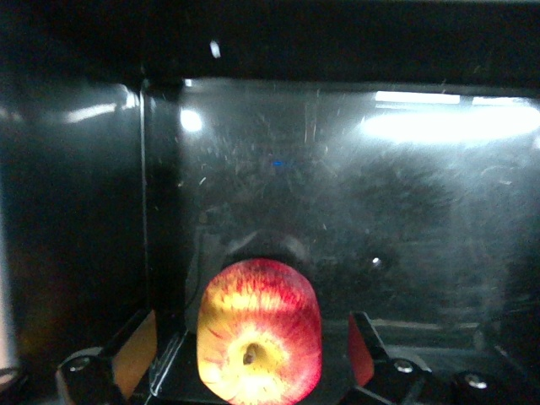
Q: the spot at pixel [437, 310] further from lens than the spot at pixel [2, 240]
Reply YES or NO.
A: YES
Q: the spot at pixel [72, 243] further from lens than the spot at pixel [525, 350]
Reply YES or NO.
A: NO
Q: how far is it the spot at pixel [496, 262] to the spot at pixel [2, 240]
Answer in millimeters.
A: About 250 mm
Q: Looking at this photo, what's the depth of the spot at pixel [484, 354]? Answer in millimeters.
A: About 212 mm
Q: Let me know the depth of the spot at pixel [326, 153]. Answer in millimeters.
A: About 196 mm
